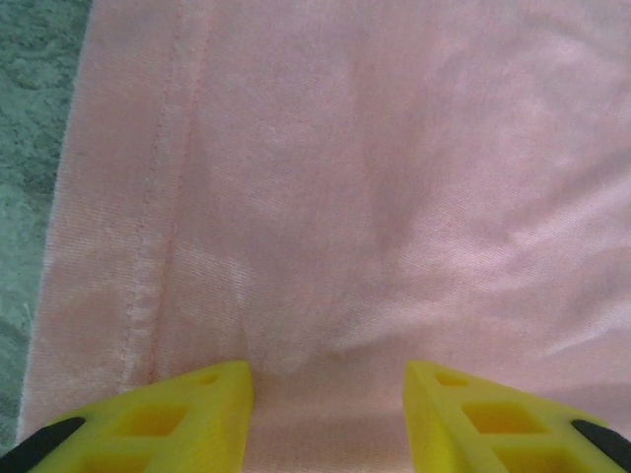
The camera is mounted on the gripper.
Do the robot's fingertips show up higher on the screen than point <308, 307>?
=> no
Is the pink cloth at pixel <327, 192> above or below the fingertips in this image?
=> above
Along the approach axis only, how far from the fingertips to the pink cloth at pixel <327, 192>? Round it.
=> 2 centimetres
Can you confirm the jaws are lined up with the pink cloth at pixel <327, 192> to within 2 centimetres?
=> no
